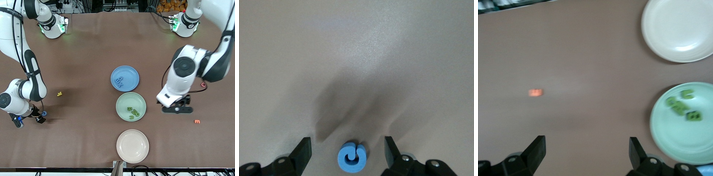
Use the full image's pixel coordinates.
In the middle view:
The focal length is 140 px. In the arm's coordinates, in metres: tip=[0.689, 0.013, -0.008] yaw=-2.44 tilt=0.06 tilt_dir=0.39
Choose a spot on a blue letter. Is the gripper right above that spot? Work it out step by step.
Blue letter: at (352, 157)
Going straight down, the gripper lands at: (347, 140)
Offset right in the picture ≈ 0.005 m
Offset up in the picture ≈ -0.016 m
Picture right, in the arm's axes = (cos(yaw), sin(yaw)) = (cos(-2.44), sin(-2.44)) = (-0.764, -0.645)
Picture up, in the arm's axes = (-sin(yaw), cos(yaw)) = (0.645, -0.764)
Move = offset right * picture right + offset up * picture up = 0.005 * (-0.764, -0.645) + (-0.016) * (0.645, -0.764) = (-0.014, 0.009) m
Goal = tip + move = (0.689, 0.013) + (-0.014, 0.009) = (0.675, 0.022) m
Length of the move = sqrt((-0.014)^2 + 0.009^2) = 0.017 m
Lined up (within 0.02 m)? 0.017 < 0.02, so yes
